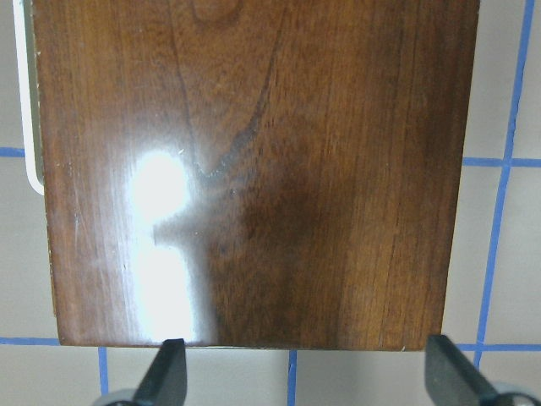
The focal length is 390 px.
Seen from the camera, point x=244, y=79 lies at a depth of 9.1 inches.
Along the camera's viewing axis, point x=352, y=158 is 9.5 inches out.
Checking point x=79, y=132 against point x=445, y=363, the one with less depth is point x=445, y=363.
The depth of point x=336, y=244 is 10.0 inches.
In this image, the depth of point x=220, y=181 is roughly 9.6 inches.
From where the picture was taken, point x=261, y=299 is about 10.2 inches away.
The estimated distance from point x=220, y=181 to point x=352, y=158 is 3.3 inches.
As the crow flies, point x=79, y=132 to point x=445, y=363 is 8.8 inches.
